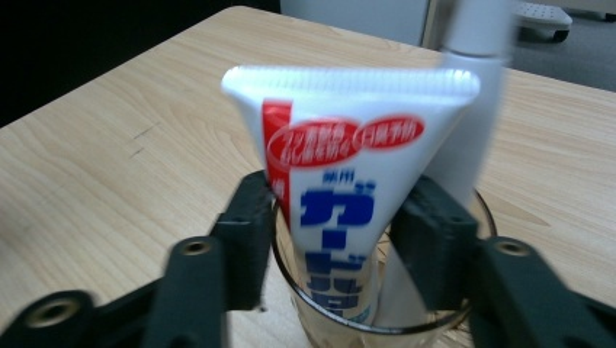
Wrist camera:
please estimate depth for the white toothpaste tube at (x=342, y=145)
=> About 2.7 inches from the camera.
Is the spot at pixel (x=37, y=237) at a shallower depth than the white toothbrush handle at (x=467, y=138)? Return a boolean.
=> False
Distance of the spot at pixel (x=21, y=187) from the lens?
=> Close to 10.9 inches.
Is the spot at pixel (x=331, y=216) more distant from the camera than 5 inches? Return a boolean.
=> False
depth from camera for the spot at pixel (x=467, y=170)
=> Approximately 3.5 inches.
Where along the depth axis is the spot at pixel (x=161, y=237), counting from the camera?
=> Maybe 9.1 inches.
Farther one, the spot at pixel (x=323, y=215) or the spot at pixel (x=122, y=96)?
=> The spot at pixel (x=122, y=96), by depth.
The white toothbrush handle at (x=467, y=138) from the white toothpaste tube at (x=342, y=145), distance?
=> roughly 2.0 inches
